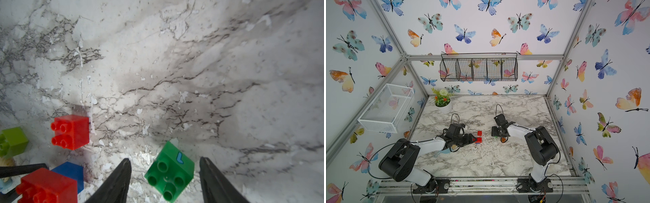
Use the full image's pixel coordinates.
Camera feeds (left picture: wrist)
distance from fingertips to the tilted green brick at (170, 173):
10 mm
